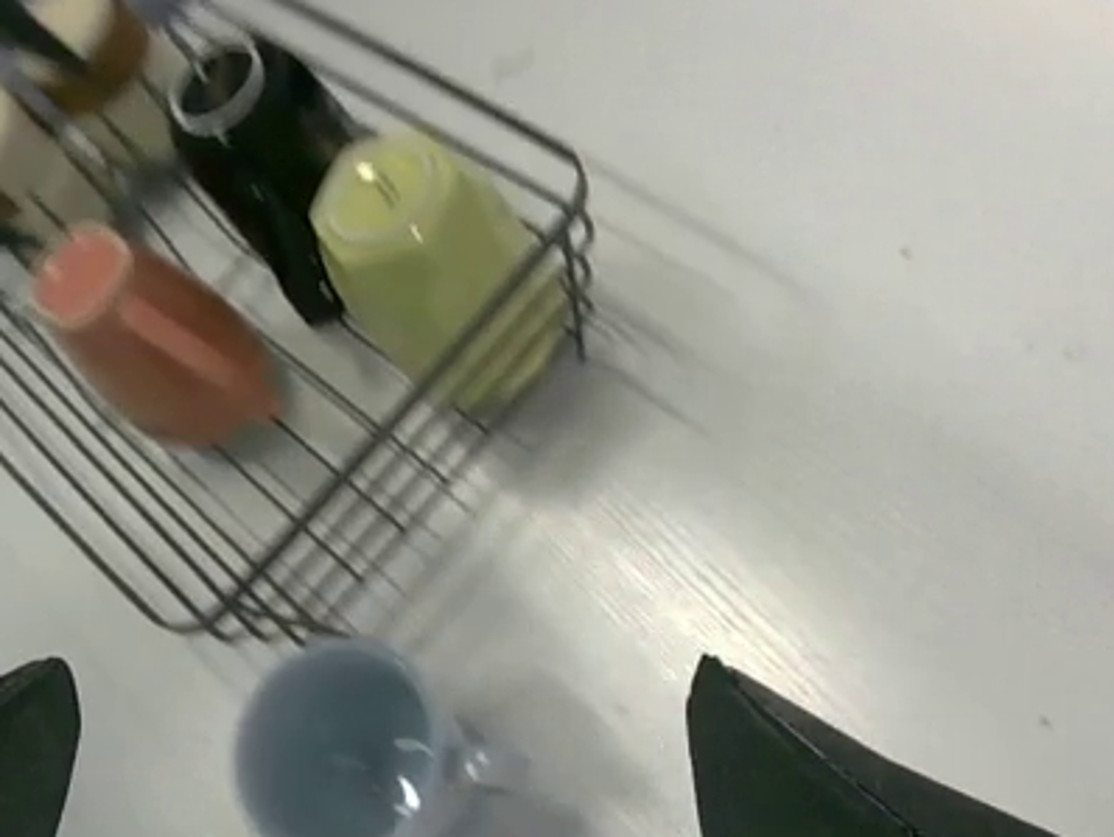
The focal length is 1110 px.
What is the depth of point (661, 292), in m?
0.526
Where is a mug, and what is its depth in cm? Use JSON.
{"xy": [155, 340], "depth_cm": 50.6}
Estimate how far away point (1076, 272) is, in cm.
44.9
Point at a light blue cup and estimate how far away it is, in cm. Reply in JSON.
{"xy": [354, 774], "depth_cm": 46.2}
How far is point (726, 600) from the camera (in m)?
0.465
